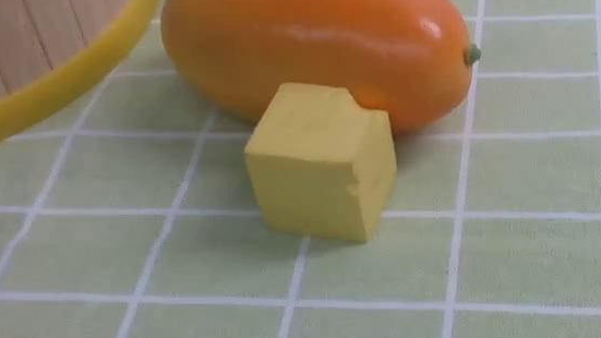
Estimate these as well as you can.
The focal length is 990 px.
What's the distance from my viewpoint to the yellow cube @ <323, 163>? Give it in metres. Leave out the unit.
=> 0.292
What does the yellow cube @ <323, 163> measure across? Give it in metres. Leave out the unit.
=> 0.049
